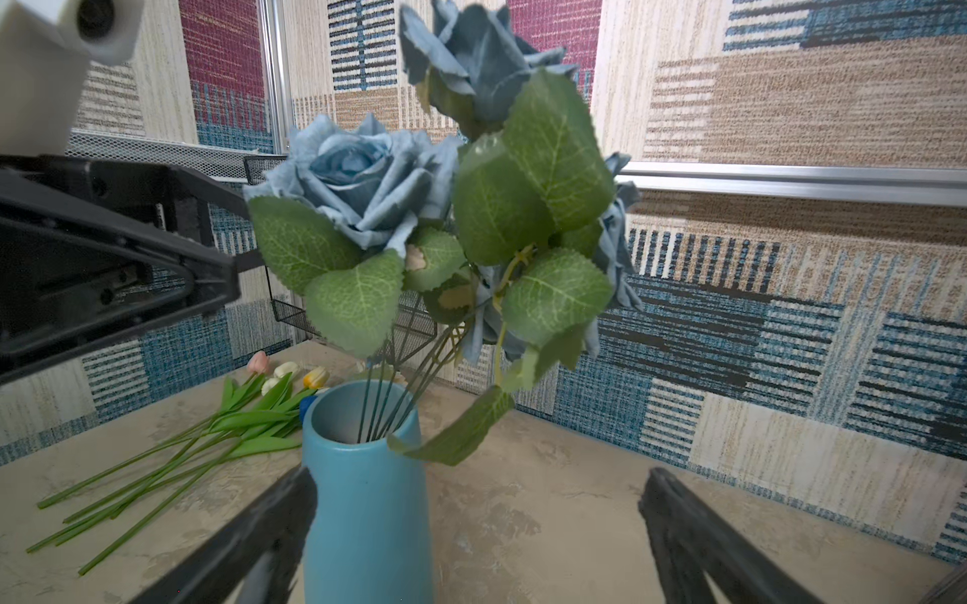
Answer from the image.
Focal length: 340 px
Considering only the image's vertical axis, the way the blue vase lies from the veined leaf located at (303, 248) is down.
With the blue vase as reference, camera depth of the veined leaf: closer.
The sideways direction that takes the gripper toward the veined leaf is left.
